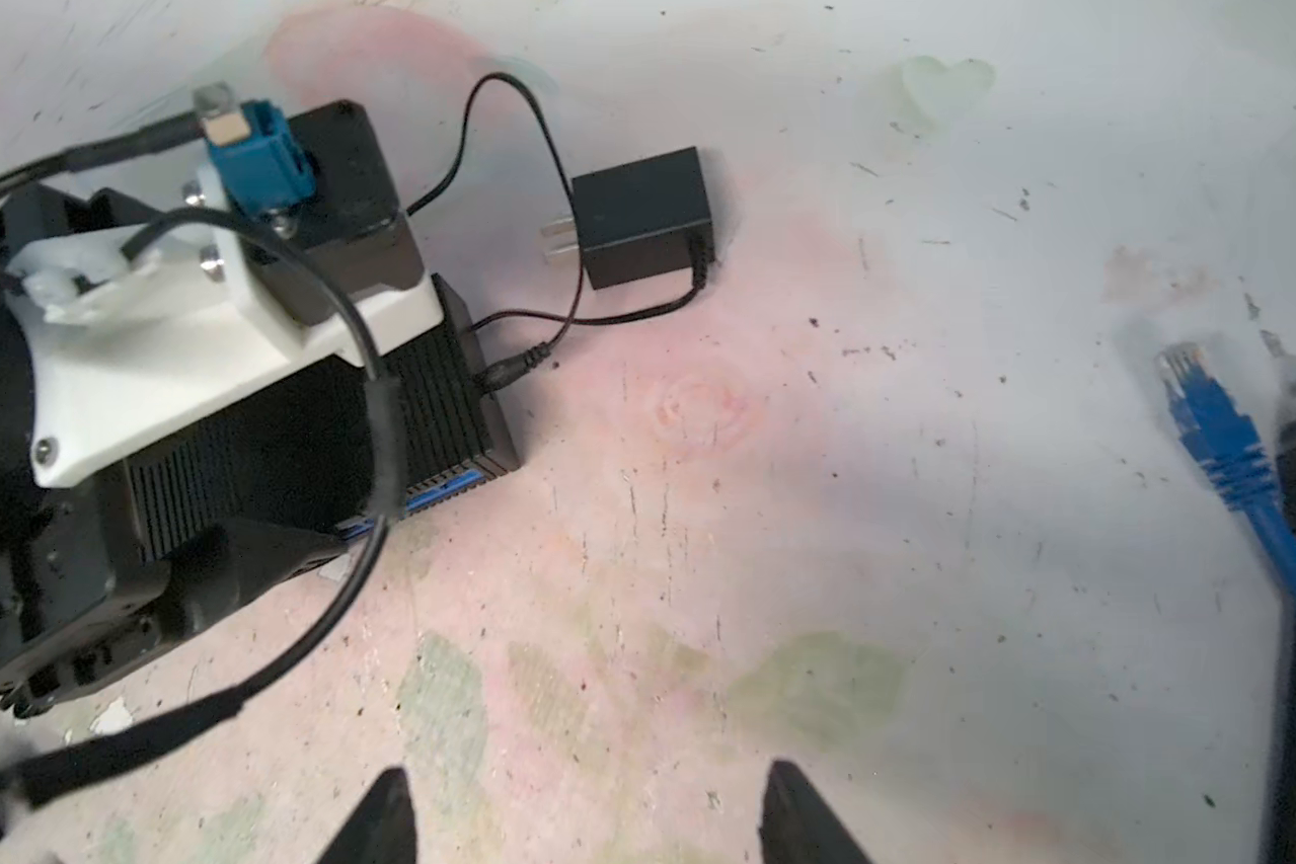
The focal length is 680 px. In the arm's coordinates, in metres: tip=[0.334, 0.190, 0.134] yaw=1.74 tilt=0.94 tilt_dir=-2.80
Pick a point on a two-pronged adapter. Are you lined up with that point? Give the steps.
Two-pronged adapter: pixel (639, 215)
Spot straight below the gripper: (665, 782)
Gap right in the image ~ 0.006 m (measured in the arm's xy plane; from this camera angle, the point appears left of the landing spot)
Gap up in the image ~ 0.171 m
Image right, in the arm's axes = (cos(yaw), sin(yaw)) = (cos(1.74), sin(1.74)) = (-0.168, 0.986)
Image up, in the arm's axes = (-sin(yaw), cos(yaw)) = (-0.986, -0.168)
Move = gap right * image right + gap up * image up = 0.006 * (-0.168, 0.986) + 0.171 * (-0.986, -0.168) = (-0.170, -0.023) m
New position = tip + move = (0.334, 0.190) + (-0.170, -0.023) = (0.164, 0.167) m
Distance to move = sqrt((-0.170)**2 + (-0.023)**2) = 0.172 m
Lined up (within 0.02 m)? 0.172 >= 0.02, so no
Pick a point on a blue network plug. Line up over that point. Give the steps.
Blue network plug: pixel (1200, 404)
Spot straight below the gripper: (665, 782)
Gap right in the image ~ 0.155 m
Gap up in the image ~ 0.087 m
Image right, in the arm's axes = (cos(yaw), sin(yaw)) = (cos(1.74), sin(1.74)) = (-0.168, 0.986)
Image up, in the arm's axes = (-sin(yaw), cos(yaw)) = (-0.986, -0.168)
Move = gap right * image right + gap up * image up = 0.155 * (-0.168, 0.986) + 0.087 * (-0.986, -0.168) = (-0.112, 0.138) m
New position = tip + move = (0.334, 0.190) + (-0.112, 0.138) = (0.222, 0.328) m
Distance to move = sqrt((-0.112)**2 + 0.138**2) = 0.178 m
Lined up before moving (within 0.02 m)? 0.178 >= 0.02, so no
